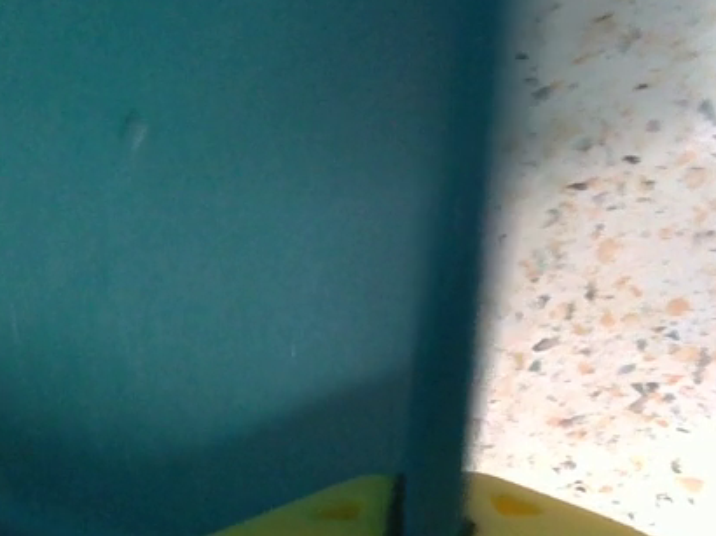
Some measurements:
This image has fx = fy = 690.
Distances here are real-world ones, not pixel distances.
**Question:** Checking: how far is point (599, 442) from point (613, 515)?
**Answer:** 17 mm

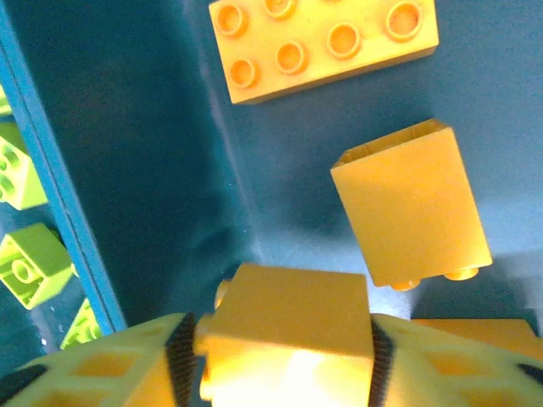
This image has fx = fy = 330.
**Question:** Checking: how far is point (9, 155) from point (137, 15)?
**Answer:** 101 mm

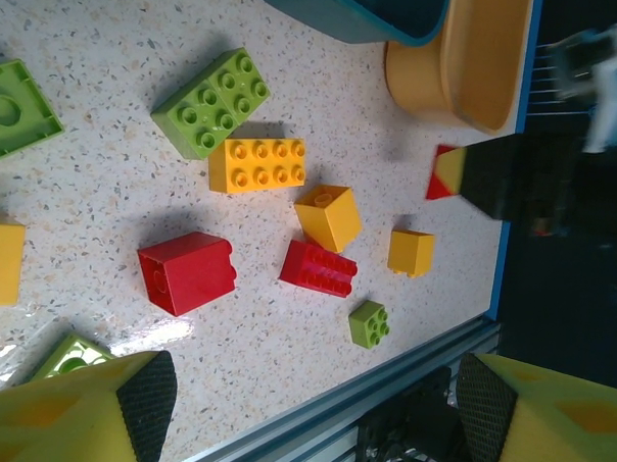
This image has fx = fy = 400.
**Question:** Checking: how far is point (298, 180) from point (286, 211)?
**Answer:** 35 mm

